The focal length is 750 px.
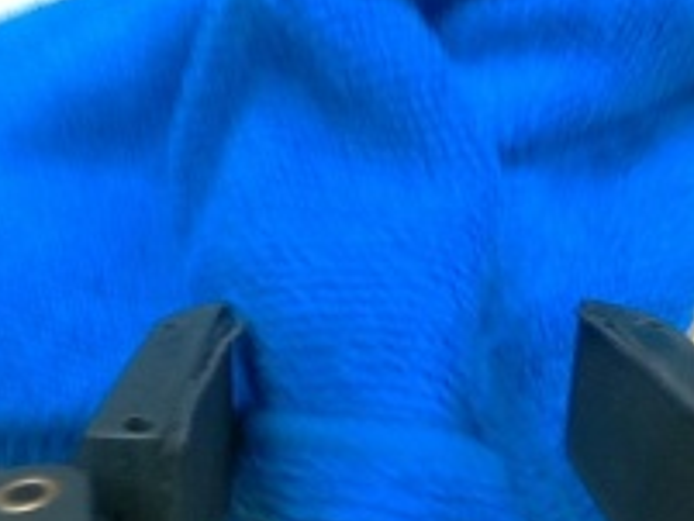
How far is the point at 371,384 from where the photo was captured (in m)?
0.085

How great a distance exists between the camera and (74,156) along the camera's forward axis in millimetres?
128

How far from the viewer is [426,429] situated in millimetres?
83

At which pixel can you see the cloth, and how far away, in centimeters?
(371,198), 9.7 centimeters

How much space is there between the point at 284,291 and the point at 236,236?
1.2 centimetres

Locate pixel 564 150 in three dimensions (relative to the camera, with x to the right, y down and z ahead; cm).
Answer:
(3.6, -1.8, 12.7)

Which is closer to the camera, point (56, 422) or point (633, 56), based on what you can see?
point (56, 422)

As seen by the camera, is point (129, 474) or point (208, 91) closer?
point (129, 474)

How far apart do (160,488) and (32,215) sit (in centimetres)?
7.1

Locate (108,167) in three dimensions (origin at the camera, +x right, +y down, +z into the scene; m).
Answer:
(-0.040, -0.016, 0.127)

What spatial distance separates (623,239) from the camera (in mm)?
123

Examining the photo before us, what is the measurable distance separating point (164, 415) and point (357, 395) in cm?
2.5

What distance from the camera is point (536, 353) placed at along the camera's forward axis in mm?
105

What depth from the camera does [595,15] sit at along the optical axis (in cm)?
12.5

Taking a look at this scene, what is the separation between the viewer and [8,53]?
0.471ft

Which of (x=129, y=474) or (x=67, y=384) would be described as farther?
(x=67, y=384)

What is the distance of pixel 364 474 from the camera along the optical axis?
0.259ft
